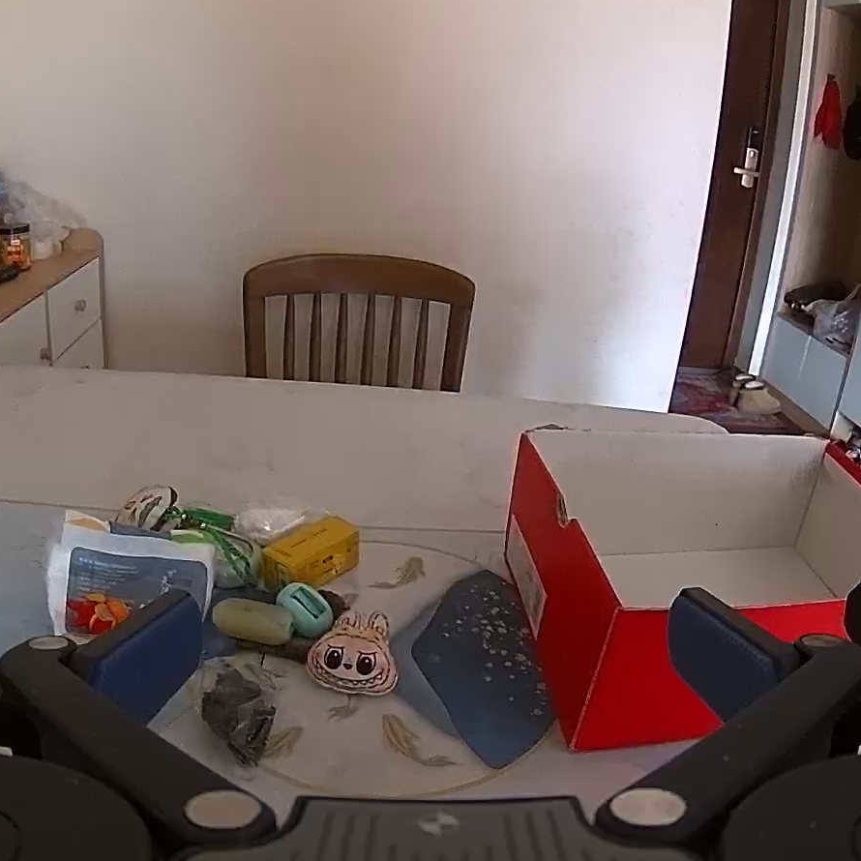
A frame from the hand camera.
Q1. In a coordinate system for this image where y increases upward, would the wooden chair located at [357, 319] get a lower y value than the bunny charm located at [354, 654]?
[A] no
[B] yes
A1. A

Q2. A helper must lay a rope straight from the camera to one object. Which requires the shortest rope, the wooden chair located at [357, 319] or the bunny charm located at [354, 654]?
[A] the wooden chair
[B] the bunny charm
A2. B

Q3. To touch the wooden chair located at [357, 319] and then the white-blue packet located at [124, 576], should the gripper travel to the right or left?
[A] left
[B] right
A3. A

